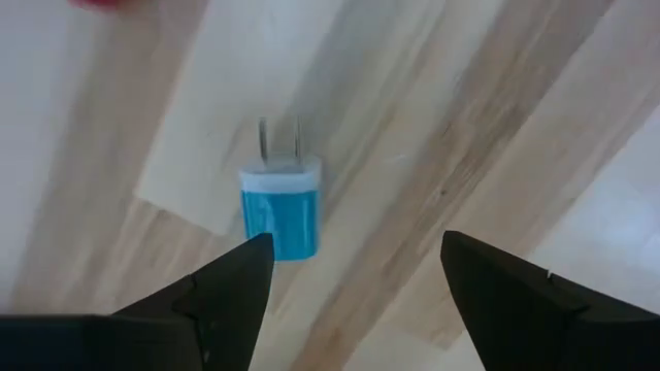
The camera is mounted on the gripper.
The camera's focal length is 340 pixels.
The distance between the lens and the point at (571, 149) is 14 centimeters.
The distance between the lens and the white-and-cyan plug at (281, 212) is 12 centimeters.
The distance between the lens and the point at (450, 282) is 10 centimeters.
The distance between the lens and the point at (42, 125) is 14 centimeters.
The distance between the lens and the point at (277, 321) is 17 centimeters.
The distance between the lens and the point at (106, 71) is 13 centimeters.
